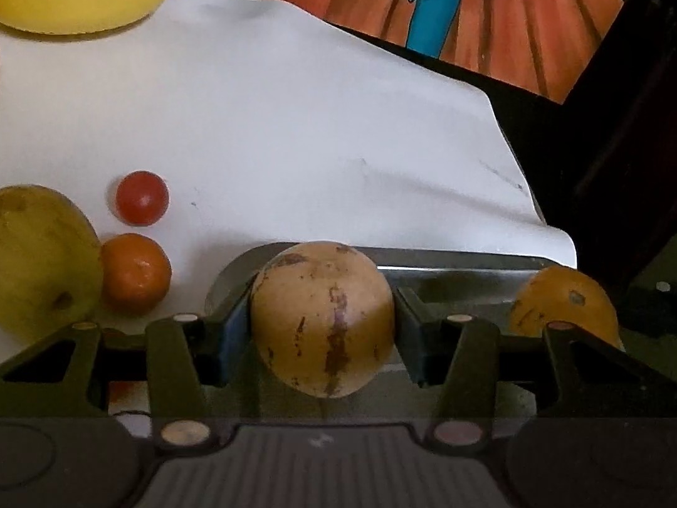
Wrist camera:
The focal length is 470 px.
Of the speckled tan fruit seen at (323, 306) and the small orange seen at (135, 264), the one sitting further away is the small orange.
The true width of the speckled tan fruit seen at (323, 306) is 4 cm.
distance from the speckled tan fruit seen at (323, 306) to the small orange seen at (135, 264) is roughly 7 cm
